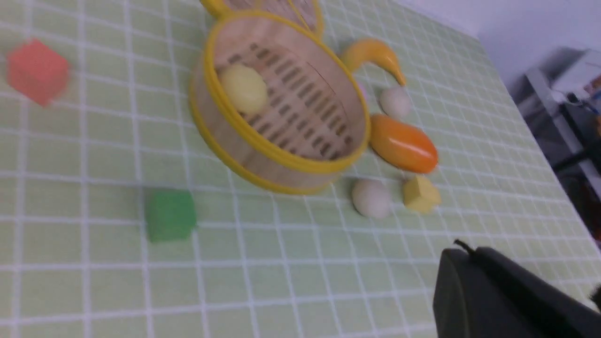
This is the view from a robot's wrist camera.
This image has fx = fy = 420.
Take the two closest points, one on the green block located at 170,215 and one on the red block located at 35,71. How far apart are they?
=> About 0.128 meters.
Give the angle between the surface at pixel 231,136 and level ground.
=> About 87 deg.
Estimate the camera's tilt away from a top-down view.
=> About 47 deg.
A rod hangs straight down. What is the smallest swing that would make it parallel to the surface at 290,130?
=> About 87 deg.
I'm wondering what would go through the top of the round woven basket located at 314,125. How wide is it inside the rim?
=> About 0.214 meters.
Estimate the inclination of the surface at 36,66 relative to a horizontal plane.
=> About 4 deg.
